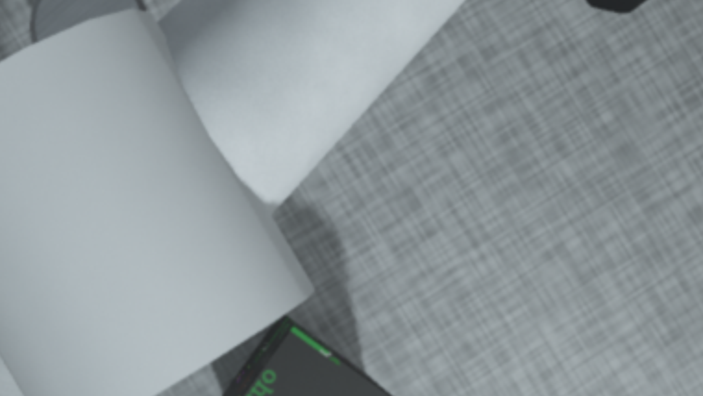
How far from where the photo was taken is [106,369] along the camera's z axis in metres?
0.356

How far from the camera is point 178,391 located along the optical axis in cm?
92.0

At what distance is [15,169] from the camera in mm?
354

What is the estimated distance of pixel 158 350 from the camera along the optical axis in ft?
1.163

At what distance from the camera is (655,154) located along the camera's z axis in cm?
95.8

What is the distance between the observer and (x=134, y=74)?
1.215ft

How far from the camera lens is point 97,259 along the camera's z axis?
35.4cm
